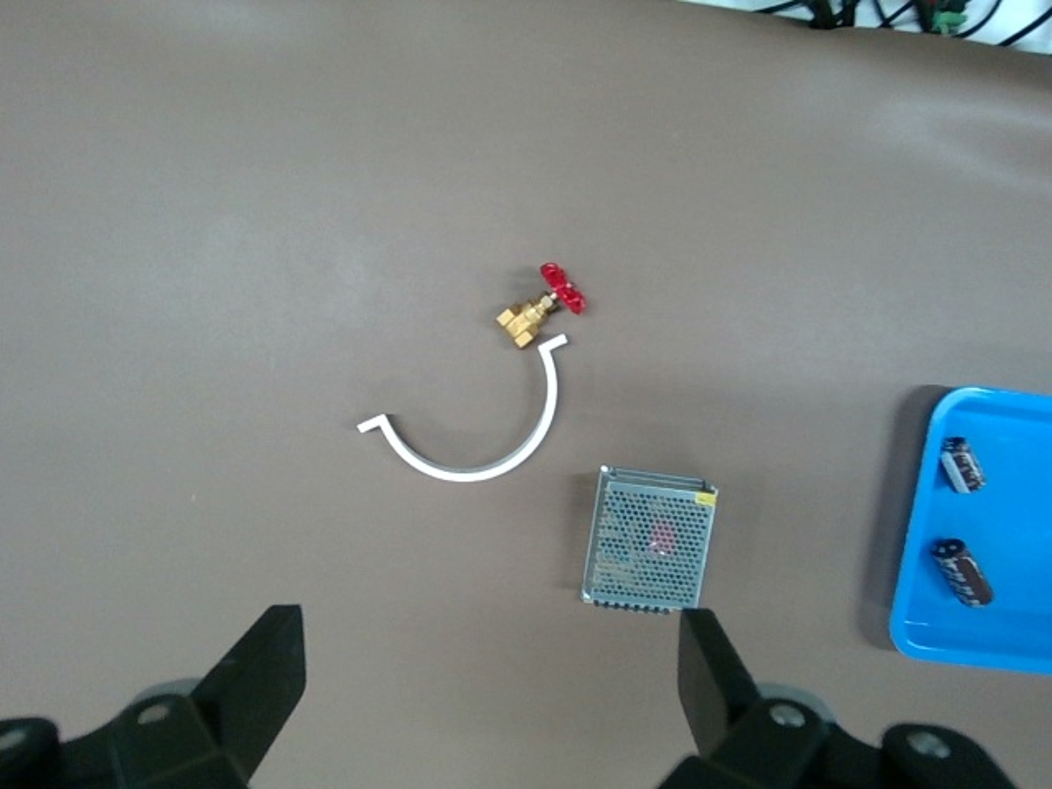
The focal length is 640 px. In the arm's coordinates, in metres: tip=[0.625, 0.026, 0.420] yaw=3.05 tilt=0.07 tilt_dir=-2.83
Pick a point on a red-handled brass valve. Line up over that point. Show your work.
Red-handled brass valve: at (523, 319)
Going straight down, the gripper lands at: (492, 441)
Offset right in the image ≈ 0.030 m
Offset up in the image ≈ 0.108 m
Image right, in the arm's axes = (cos(yaw), sin(yaw)) = (cos(3.05), sin(3.05)) = (-0.996, 0.091)
Image up, in the arm's axes = (-sin(yaw), cos(yaw)) = (-0.091, -0.996)
Move = offset right * image right + offset up * image up = 0.030 * (-0.996, 0.091) + 0.108 * (-0.091, -0.996) = (-0.040, -0.105) m
Goal = tip + move = (0.625, 0.026) + (-0.040, -0.105) = (0.585, -0.079) m
Distance to move = sqrt((-0.040)^2 + (-0.105)^2) = 0.112 m
Lined up already (within 0.02 m)? 0.112 >= 0.02, so no
